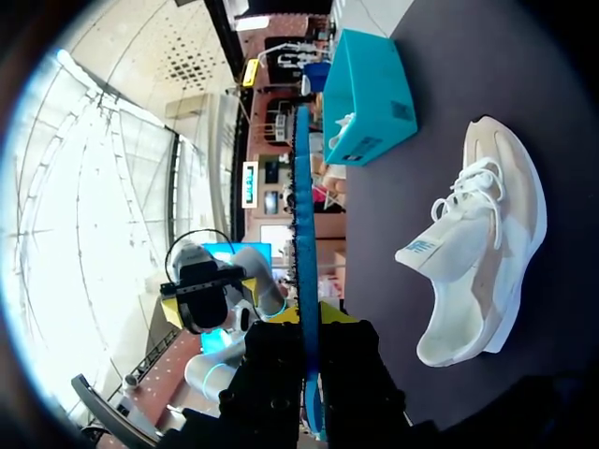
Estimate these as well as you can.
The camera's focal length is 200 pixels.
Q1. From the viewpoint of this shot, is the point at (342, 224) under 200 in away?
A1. Yep.

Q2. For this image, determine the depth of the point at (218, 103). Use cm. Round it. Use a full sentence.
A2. From the lens, the point at (218, 103) is about 500 cm away.

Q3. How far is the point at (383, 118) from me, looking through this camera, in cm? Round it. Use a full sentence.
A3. From where the picture was taken, the point at (383, 118) is about 31 cm away.

